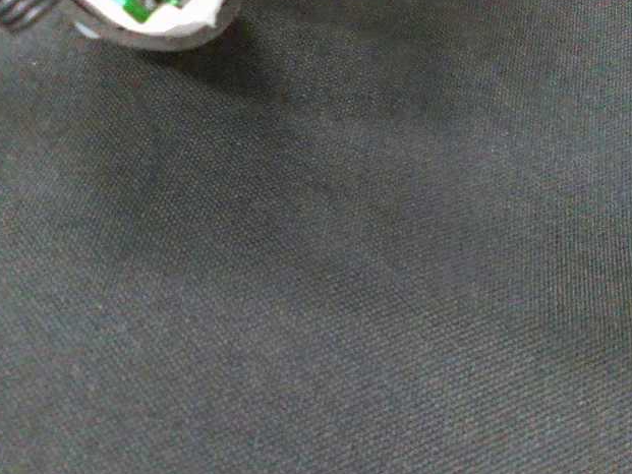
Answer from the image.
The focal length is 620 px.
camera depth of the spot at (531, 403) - 9.5 centimetres
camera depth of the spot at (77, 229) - 10.1 centimetres
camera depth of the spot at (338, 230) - 10.5 centimetres
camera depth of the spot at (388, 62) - 12.3 centimetres
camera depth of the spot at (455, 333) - 9.9 centimetres
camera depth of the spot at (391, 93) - 11.9 centimetres
